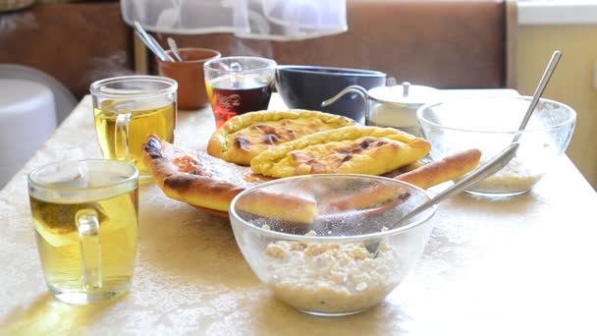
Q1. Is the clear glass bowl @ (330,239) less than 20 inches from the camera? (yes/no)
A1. No

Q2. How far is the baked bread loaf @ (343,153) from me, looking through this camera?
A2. Roughly 41.9 inches

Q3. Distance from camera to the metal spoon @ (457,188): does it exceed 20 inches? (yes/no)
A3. Yes

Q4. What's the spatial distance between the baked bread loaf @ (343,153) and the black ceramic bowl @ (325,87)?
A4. Roughly 9.4 inches

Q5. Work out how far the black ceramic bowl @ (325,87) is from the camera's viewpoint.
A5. Roughly 50.9 inches

